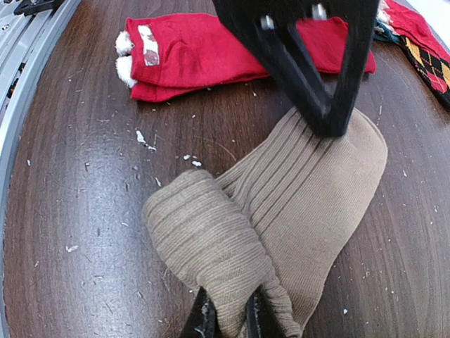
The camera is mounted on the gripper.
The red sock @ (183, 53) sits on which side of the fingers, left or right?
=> left
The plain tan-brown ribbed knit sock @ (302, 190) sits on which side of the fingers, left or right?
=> right
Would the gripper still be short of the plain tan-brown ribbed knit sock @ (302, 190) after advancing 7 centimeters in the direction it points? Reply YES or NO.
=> NO
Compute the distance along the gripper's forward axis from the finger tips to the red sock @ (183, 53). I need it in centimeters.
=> 9.5 centimeters
